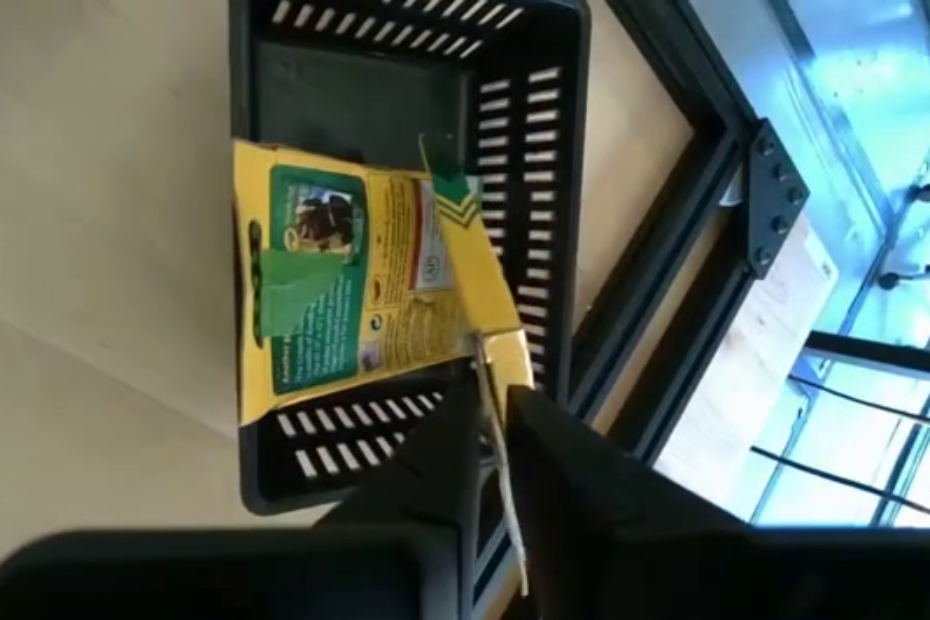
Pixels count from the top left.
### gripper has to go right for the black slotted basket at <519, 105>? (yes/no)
Yes

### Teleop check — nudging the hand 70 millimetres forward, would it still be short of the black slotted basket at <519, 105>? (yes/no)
Yes

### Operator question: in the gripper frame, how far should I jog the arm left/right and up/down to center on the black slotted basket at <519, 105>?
Right by 16 millimetres, up by 53 millimetres

